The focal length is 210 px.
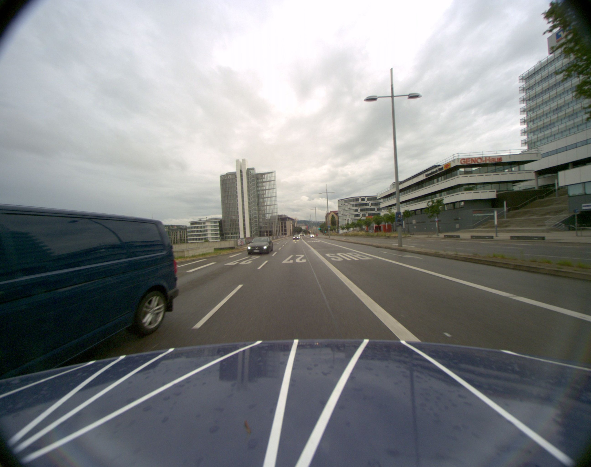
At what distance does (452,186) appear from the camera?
5287cm

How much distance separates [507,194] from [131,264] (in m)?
66.8

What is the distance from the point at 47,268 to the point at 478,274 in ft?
33.8

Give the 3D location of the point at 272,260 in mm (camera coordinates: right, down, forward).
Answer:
(-1546, 1598, 13328)

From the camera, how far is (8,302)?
1.77 m

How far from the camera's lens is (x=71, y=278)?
2281 mm

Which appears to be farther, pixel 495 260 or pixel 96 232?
pixel 495 260

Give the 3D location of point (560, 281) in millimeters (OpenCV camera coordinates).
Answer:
(7645, 1317, 6025)

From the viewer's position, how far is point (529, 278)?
6738mm

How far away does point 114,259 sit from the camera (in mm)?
2866

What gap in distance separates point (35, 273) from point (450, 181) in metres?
65.6

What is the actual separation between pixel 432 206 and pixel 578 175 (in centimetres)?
2371

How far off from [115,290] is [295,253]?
14.5 meters

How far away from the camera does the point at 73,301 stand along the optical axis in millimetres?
2262

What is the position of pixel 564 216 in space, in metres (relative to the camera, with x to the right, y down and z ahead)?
(42.61, -3.05, 33.03)

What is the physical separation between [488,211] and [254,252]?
183ft

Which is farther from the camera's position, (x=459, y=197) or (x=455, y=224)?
(x=455, y=224)

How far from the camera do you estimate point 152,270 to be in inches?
138

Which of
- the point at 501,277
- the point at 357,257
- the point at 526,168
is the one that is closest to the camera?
the point at 501,277

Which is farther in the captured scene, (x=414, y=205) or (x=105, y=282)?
(x=414, y=205)

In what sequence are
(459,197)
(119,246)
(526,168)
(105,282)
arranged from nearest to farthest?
(105,282) → (119,246) → (459,197) → (526,168)

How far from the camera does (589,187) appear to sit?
30.3m

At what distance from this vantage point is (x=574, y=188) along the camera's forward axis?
31876 millimetres
